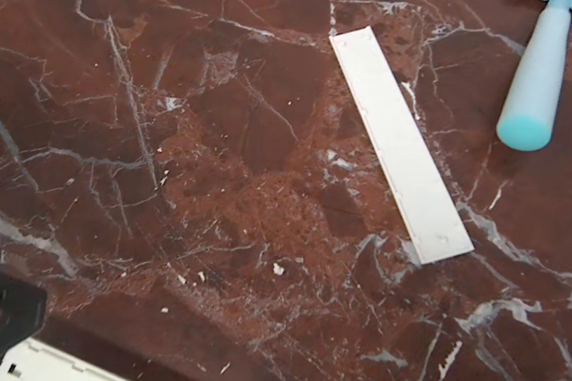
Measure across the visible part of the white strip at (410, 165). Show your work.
Actual size ≈ 14.8 cm
Edge pixels: (356, 31), (447, 257)
Size in the image = √((447 − 356)² + (257 − 31)²) = 244 px
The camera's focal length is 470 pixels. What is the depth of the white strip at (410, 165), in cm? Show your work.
Distance = focal length × actual size ÷ size in the image = 470 × 14.8 ÷ 244 = 28.5 cm
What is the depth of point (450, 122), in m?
0.289
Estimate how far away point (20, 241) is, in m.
0.281
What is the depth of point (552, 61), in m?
0.273
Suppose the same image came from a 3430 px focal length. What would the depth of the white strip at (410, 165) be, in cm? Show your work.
Distance = focal length × actual size ÷ size in the image = 3430 × 14.8 ÷ 244 = 208.0 cm
